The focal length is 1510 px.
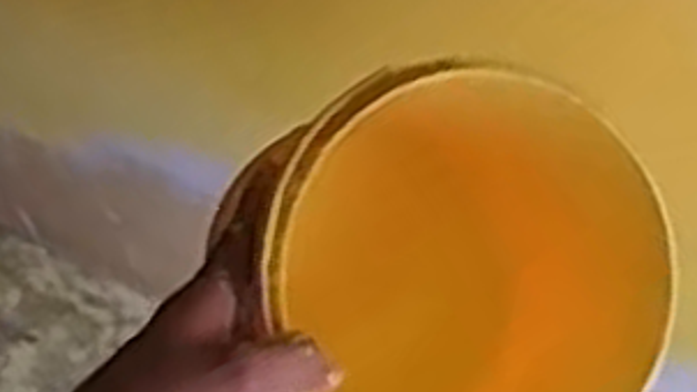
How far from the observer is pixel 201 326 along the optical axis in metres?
0.526

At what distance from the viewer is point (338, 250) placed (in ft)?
2.378

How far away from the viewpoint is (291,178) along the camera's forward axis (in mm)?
543

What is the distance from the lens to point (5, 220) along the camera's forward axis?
1562 millimetres

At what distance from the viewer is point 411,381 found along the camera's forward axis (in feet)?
2.328

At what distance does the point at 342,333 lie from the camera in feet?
2.364

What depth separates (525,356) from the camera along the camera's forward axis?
698 mm

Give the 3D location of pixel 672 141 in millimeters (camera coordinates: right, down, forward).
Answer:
(182, -31, 865)

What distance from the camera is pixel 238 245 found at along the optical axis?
22.02 inches

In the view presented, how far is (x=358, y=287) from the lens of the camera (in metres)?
0.722
